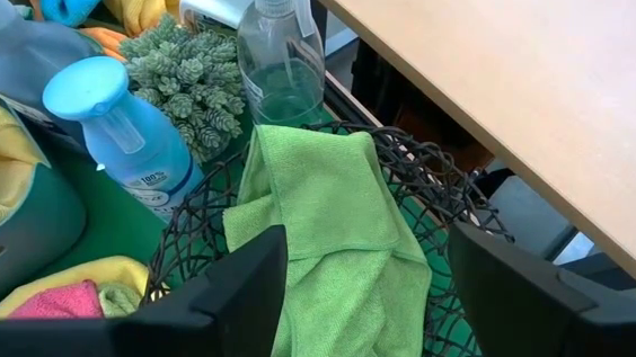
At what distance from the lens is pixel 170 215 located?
1.095ft

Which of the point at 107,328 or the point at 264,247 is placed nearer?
the point at 107,328

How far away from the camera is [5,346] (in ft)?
0.116

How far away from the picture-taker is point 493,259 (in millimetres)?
79

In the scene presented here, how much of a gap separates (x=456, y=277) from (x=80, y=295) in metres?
0.349

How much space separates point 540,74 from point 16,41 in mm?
586

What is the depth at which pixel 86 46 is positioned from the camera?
0.367 meters

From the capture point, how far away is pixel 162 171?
0.883ft

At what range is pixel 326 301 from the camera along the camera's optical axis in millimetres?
291

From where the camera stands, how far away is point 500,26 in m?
0.524

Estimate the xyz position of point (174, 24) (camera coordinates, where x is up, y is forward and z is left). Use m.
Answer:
(0.157, 0.380, 0.146)

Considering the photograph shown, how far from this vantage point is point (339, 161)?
329mm

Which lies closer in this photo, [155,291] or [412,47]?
[155,291]

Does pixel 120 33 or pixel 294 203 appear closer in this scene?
pixel 294 203

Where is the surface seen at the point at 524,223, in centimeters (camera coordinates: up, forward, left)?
(-16.4, 129.8, -75.3)

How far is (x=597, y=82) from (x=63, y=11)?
664mm

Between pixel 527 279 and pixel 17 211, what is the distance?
365 millimetres
